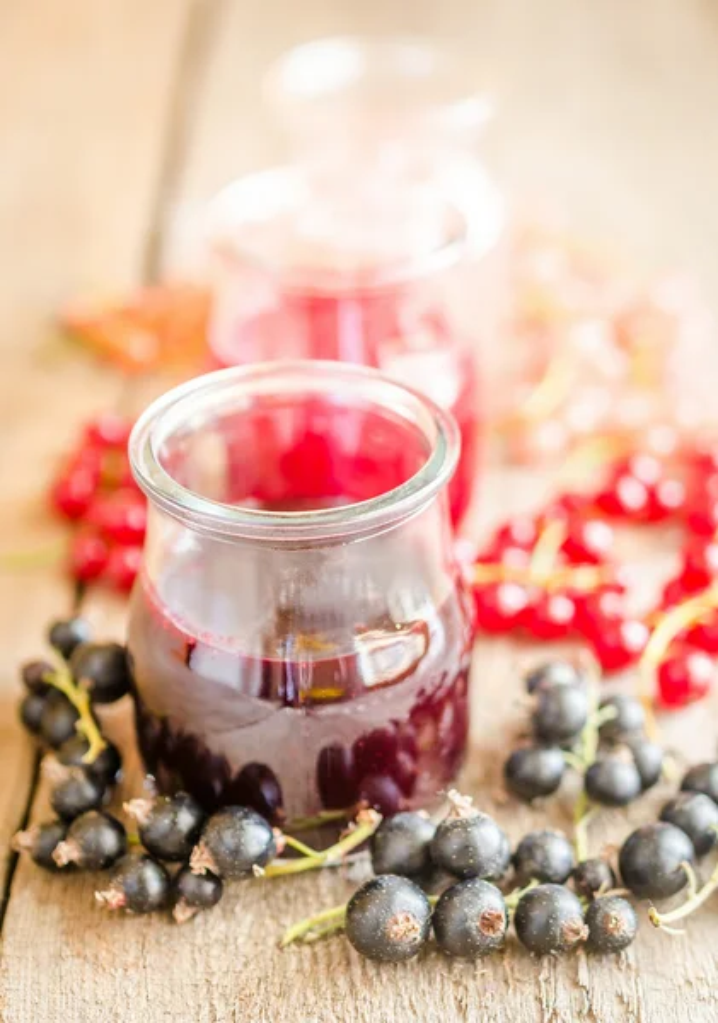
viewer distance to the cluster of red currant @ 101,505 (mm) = 422
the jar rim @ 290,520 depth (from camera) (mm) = 306
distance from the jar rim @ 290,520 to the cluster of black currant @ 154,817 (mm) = 53
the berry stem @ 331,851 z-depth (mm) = 326
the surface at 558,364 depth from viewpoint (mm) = 453
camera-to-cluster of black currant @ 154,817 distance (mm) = 321
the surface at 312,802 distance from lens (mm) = 328
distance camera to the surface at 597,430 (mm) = 448
